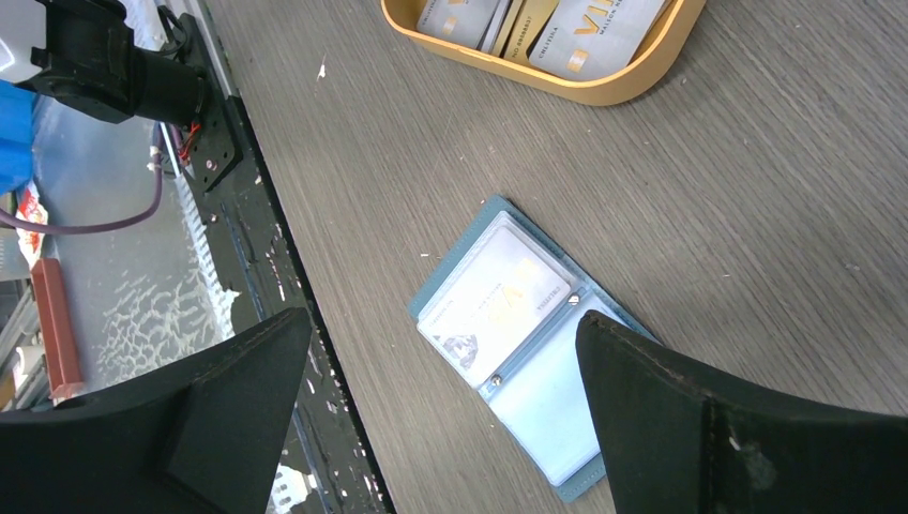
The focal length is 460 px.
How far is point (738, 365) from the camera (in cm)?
22.3
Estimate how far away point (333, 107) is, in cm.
38.1
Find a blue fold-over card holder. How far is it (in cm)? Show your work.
Location: (505, 297)
Edge pixels: (486, 401), (596, 285)
Span in the image = √((596 - 486)² + (401 - 285)²) = 160 px
Actual span ≈ 9.9 cm
Depth = focal length × actual span / span in the image = 460 × 9.9 / 160 = 28.5 cm
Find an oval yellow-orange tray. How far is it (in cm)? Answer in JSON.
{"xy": [613, 90], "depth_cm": 23.4}
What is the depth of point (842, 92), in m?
0.204
